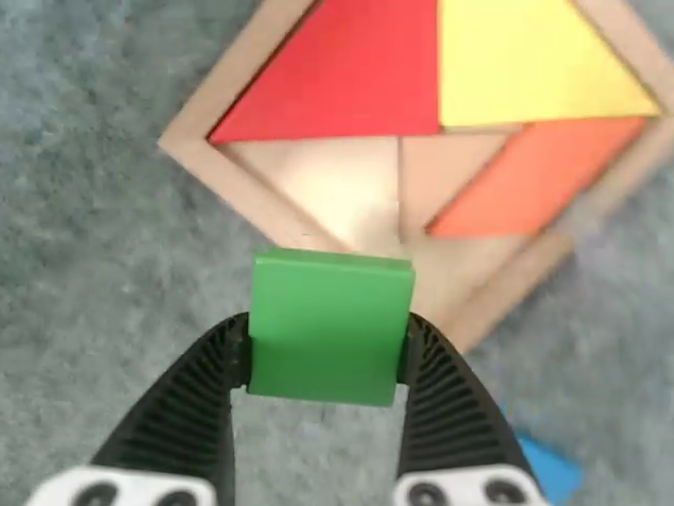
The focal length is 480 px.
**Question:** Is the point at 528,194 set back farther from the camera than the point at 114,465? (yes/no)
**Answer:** Yes.

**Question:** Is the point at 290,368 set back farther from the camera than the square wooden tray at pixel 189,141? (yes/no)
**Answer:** No.

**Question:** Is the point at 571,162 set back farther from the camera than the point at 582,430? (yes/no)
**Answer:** No.

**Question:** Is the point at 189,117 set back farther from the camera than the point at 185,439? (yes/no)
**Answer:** Yes.

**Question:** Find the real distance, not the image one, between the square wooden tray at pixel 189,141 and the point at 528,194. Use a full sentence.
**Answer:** Taking depth into account, the square wooden tray at pixel 189,141 and the point at 528,194 are 4.3 inches apart.

